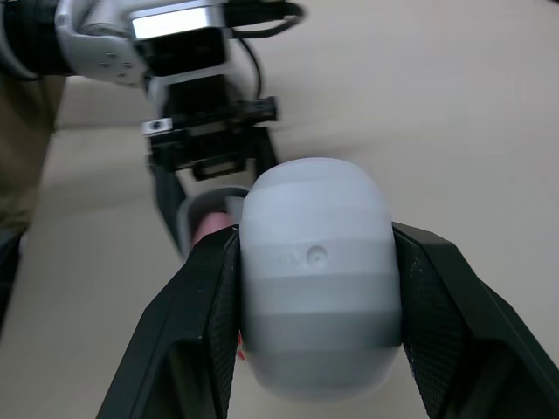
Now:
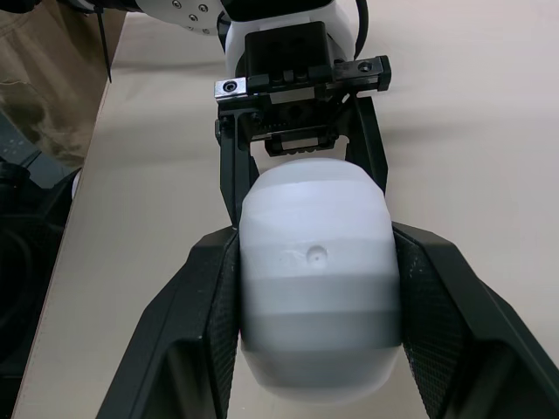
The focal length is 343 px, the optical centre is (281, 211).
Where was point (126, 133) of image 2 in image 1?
[70, 185]
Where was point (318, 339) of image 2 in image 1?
moved
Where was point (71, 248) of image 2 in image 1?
[22, 293]
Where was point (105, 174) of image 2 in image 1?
[52, 222]
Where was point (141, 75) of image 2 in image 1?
[82, 134]
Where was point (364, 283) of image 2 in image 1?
moved
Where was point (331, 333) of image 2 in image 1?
moved
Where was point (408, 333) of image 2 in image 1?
on the gripper
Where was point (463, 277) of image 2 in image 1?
on the gripper
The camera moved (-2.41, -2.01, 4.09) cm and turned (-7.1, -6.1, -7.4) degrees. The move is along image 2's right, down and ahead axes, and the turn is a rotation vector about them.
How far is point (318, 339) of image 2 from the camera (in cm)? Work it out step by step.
In image 1: it moved, so can't triangulate
Depth by eye: about 7.2 cm
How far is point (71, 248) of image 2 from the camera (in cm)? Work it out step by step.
In image 1: (22, 293)
Lens distortion: small
Corrected for the turn = (22, 293) rotated by (7.1, 6.1, 7.4) degrees = (74, 216)
Shift in y = 216 - 248 = -32 px
Pixels from centre = 216 - 211 = 5 px
Depth = (focal length * move down - pixels from centre * move ahead) / shift = (343 * (-2.01) - 5 * 4.09) / (-32) = (-689.43 - 20.45) / (-32) = -709.88 / (-32) = 22.2 cm
